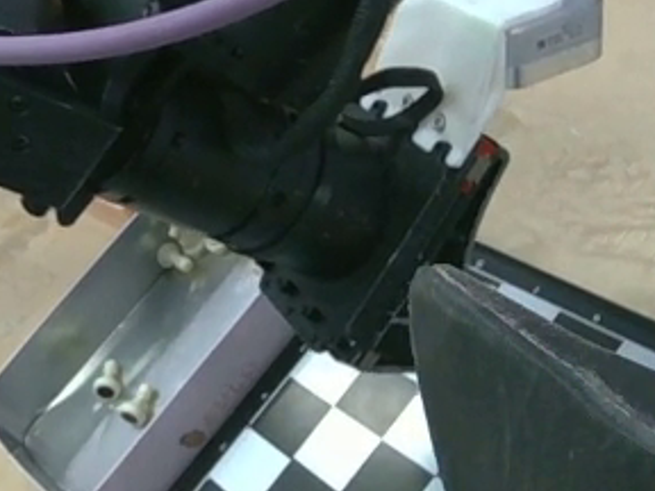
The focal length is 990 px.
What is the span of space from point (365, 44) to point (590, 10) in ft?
0.320

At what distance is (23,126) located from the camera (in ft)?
0.862

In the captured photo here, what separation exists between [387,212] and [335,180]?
0.028m

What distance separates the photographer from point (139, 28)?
249 mm

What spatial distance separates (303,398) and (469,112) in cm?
20.6

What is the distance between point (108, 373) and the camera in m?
0.569

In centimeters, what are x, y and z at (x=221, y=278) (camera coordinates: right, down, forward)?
(-6.4, 1.9, 58.6)

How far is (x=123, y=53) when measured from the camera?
25.1cm

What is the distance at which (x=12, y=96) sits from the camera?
25.5cm

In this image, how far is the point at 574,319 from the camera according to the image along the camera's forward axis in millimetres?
472

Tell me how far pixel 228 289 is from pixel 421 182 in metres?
0.247

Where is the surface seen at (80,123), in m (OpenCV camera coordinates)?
(-0.068, -0.034, 0.266)

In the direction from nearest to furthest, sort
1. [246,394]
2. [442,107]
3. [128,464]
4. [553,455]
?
1. [553,455]
2. [442,107]
3. [128,464]
4. [246,394]

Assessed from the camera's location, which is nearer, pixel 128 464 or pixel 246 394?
pixel 128 464

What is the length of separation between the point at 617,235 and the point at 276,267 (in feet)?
0.656

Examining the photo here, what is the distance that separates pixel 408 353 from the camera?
1.311 ft

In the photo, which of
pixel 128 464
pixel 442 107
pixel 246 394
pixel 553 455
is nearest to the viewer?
pixel 553 455

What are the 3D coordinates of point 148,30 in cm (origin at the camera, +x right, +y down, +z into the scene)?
(-4.6, -5.5, 24.9)

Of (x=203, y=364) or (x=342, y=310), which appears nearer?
(x=342, y=310)

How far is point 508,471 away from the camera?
11.8 centimetres

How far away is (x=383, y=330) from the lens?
378 mm

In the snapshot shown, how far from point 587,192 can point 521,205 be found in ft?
0.106

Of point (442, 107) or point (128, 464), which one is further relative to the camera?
point (128, 464)
